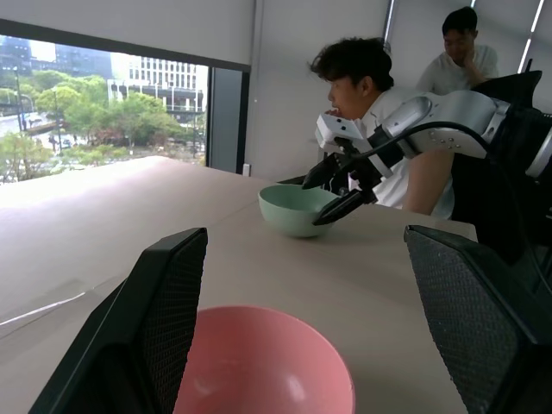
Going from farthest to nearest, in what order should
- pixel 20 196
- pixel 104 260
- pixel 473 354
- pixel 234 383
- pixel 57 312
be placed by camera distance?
1. pixel 20 196
2. pixel 104 260
3. pixel 57 312
4. pixel 234 383
5. pixel 473 354

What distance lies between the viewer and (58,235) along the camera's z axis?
44.8 centimetres

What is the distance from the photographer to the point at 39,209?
0.521 meters

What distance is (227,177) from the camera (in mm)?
795

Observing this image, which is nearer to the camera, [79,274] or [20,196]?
[79,274]

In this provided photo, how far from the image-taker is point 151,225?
50.7 centimetres

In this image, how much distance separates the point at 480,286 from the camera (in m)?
0.066

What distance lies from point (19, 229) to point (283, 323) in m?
0.406

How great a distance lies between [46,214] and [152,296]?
546 mm

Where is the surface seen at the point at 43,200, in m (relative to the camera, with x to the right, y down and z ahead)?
(-0.382, -0.012, 0.557)

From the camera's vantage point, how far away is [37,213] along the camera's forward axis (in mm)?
508

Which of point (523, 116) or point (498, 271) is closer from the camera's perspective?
point (498, 271)

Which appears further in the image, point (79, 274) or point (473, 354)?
point (79, 274)

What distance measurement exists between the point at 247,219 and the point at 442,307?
48.3cm

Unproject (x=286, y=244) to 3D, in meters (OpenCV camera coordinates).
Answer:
(0.014, 0.051, 0.481)

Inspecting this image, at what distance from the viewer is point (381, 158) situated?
15.64 inches

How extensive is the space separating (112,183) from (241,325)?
1.744ft

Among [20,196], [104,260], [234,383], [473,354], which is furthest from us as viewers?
[20,196]

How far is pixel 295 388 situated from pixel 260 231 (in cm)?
29.4

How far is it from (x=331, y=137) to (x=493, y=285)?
348 mm

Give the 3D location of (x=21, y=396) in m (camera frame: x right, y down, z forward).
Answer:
(-0.173, 0.128, 0.230)

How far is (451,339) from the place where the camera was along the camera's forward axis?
0.256 ft

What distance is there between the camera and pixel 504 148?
0.347 meters
